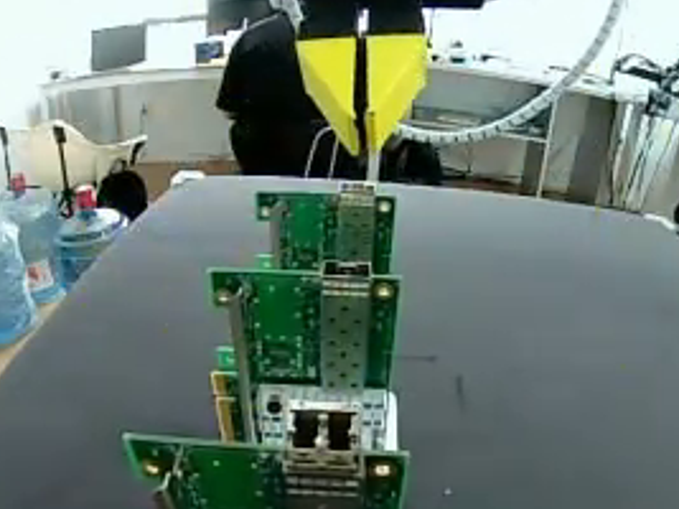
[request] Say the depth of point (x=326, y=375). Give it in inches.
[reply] Looks like 7.3 in.
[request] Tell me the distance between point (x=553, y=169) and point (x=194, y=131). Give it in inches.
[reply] Close to 81.2 in.
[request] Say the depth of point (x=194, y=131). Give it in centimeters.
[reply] Close to 313.1 cm.
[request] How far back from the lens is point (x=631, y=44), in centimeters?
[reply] Estimated at 251.0 cm.
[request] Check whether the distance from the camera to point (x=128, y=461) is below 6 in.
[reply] No
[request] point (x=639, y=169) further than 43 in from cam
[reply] Yes
